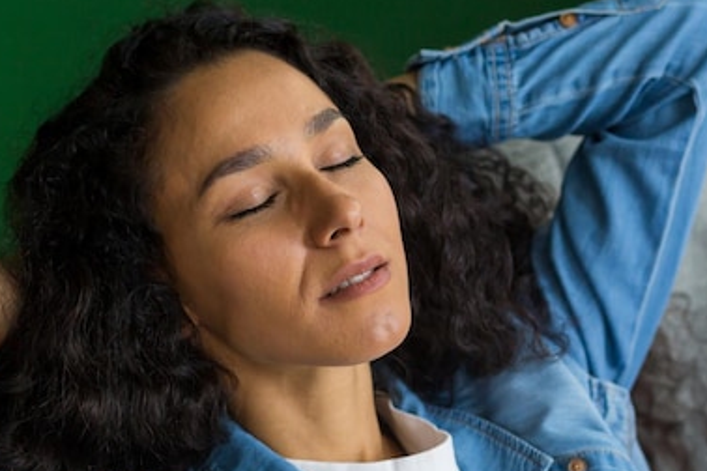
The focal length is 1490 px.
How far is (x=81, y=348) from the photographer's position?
1.34 metres

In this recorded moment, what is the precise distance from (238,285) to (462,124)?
39 cm

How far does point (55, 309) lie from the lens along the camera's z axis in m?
1.34

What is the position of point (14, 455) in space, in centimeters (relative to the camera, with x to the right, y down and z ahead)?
(-30, 19, 133)

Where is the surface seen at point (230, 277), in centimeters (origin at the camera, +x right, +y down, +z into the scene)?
(-10, 4, 129)

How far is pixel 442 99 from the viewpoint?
156cm

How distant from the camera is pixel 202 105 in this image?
133 centimetres

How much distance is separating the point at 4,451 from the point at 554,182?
0.70m

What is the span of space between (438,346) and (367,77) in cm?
28

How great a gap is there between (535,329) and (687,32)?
1.19ft

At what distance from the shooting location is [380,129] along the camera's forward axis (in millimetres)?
1473

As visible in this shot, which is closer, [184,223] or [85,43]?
[184,223]

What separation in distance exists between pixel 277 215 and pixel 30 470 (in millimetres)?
314

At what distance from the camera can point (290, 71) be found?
138 centimetres

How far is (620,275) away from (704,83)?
0.23m

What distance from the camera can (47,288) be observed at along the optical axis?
1342 millimetres

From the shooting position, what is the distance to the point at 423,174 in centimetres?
150

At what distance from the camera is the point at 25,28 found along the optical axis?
185cm

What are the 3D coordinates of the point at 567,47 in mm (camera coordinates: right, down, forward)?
(228, -200, 1576)

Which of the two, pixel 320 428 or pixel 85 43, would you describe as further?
pixel 85 43

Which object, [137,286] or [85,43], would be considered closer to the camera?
[137,286]
